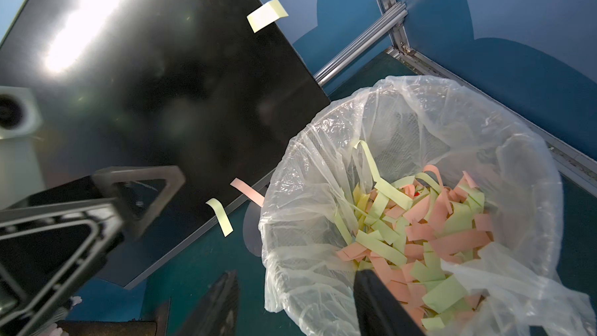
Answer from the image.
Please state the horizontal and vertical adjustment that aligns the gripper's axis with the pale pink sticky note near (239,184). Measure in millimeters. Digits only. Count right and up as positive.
[-98, -133]
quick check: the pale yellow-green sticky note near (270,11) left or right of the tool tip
left
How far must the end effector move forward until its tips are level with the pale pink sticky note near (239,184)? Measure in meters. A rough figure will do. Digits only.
0.29
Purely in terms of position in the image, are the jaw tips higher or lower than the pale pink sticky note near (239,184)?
lower
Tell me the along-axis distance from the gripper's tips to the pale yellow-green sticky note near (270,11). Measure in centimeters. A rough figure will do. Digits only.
25
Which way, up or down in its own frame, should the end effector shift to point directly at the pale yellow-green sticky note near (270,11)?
up
